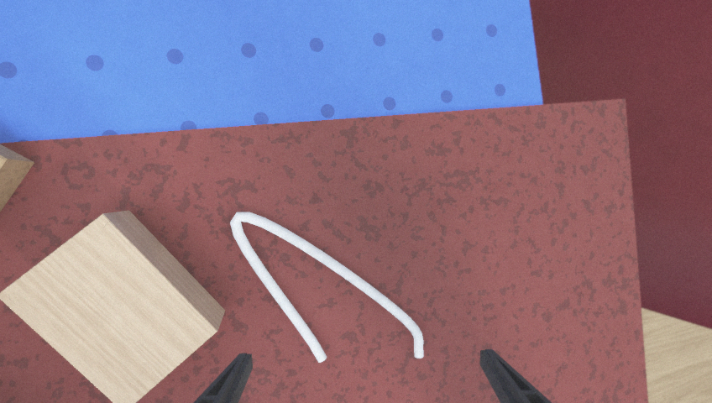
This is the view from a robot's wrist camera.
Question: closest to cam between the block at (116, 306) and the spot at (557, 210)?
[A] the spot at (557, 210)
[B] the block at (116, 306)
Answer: [B]

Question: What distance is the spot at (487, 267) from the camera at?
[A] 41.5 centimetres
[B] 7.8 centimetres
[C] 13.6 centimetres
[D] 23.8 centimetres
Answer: [D]

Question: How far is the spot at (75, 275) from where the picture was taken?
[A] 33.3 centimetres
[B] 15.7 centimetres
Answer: [B]

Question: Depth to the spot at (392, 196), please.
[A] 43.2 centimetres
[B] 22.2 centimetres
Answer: [B]

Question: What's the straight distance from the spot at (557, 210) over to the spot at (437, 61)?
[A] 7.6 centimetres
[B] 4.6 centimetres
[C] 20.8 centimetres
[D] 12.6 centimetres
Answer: [D]

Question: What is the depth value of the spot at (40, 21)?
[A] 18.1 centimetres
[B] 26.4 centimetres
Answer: [A]

